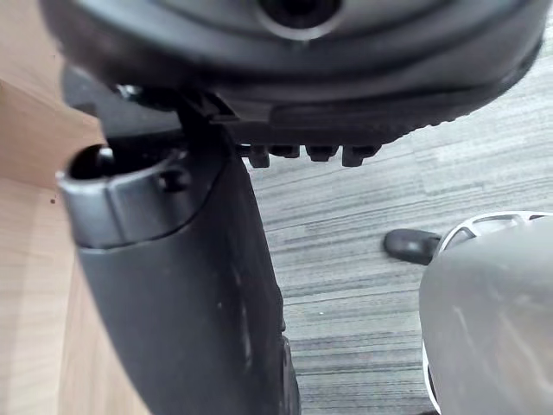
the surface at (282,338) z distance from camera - 9.2 centimeters
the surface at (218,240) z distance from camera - 6.2 centimeters
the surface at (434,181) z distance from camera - 54.6 centimeters
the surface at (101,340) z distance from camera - 60.9 centimeters
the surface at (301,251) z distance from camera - 60.8 centimeters
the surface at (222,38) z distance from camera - 4.5 centimeters
